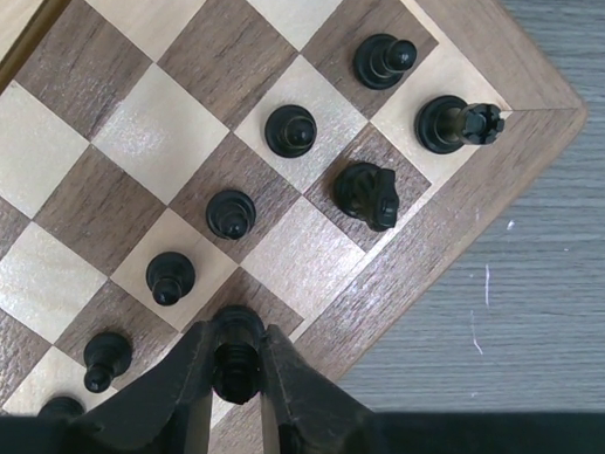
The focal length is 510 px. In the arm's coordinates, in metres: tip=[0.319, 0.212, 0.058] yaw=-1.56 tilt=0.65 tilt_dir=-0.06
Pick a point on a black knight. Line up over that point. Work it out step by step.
Black knight: pixel (368, 194)
Spot straight below the gripper: (234, 335)
Error right in the picture ≈ 0.038 m
Error up in the picture ≈ 0.041 m
Picture right, in the arm's axes = (cos(yaw), sin(yaw)) = (cos(-1.56), sin(-1.56)) = (0.011, -1.000)
Picture up, in the arm's axes = (-sin(yaw), cos(yaw)) = (1.000, 0.011)
Move = error right × picture right + error up × picture up = 0.038 × (0.011, -1.000) + 0.041 × (1.000, 0.011) = (0.041, -0.038) m
Goal = tip + move = (0.319, 0.212) + (0.041, -0.038) = (0.360, 0.174) m
Distance to move = √(0.041² + (-0.038)²) = 0.056 m
Already lined up (within 0.02 m)? 0.056 ≥ 0.02, so no
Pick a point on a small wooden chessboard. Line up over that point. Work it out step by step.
Small wooden chessboard: pixel (398, 268)
Spot straight below the gripper: (234, 335)
Error right in the picture ≈ 0.056 m
Error up in the picture ≈ 0.014 m
Picture right, in the arm's axes = (cos(yaw), sin(yaw)) = (cos(-1.56), sin(-1.56)) = (0.011, -1.000)
Picture up, in the arm's axes = (-sin(yaw), cos(yaw)) = (1.000, 0.011)
Move = error right × picture right + error up × picture up = 0.056 × (0.011, -1.000) + 0.014 × (1.000, 0.011) = (0.015, -0.056) m
Goal = tip + move = (0.319, 0.212) + (0.015, -0.056) = (0.334, 0.156) m
Distance to move = √(0.015² + (-0.056)²) = 0.058 m
Already lined up (within 0.02 m)? 0.058 ≥ 0.02, so no
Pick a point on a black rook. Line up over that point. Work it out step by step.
Black rook: pixel (456, 123)
Spot straight below the gripper: (234, 335)
Error right in the picture ≈ 0.062 m
Error up in the picture ≈ 0.060 m
Picture right, in the arm's axes = (cos(yaw), sin(yaw)) = (cos(-1.56), sin(-1.56)) = (0.011, -1.000)
Picture up, in the arm's axes = (-sin(yaw), cos(yaw)) = (1.000, 0.011)
Move = error right × picture right + error up × picture up = 0.062 × (0.011, -1.000) + 0.060 × (1.000, 0.011) = (0.061, -0.061) m
Goal = tip + move = (0.319, 0.212) + (0.061, -0.061) = (0.380, 0.151) m
Distance to move = √(0.061² + (-0.061)²) = 0.086 m
Already lined up (within 0.02 m)? 0.086 ≥ 0.02, so no
